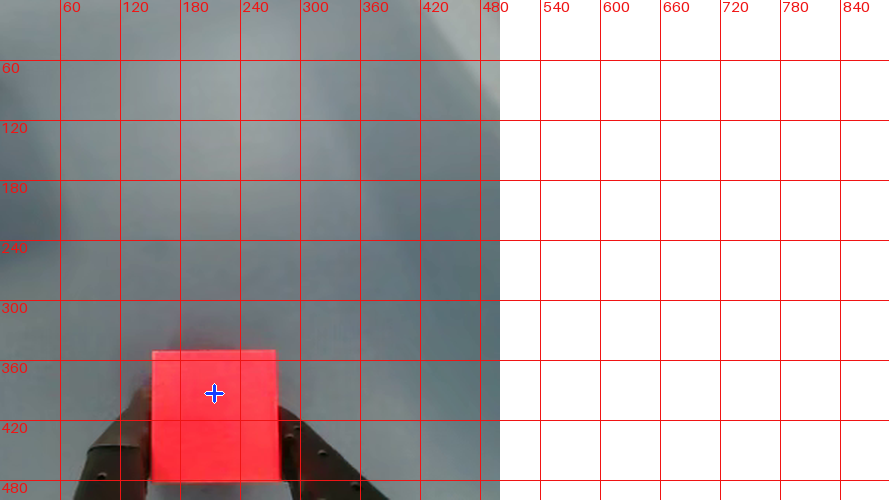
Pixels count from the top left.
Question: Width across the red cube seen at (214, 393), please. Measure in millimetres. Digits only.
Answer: 33

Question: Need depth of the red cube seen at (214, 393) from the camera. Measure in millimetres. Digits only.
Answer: 133

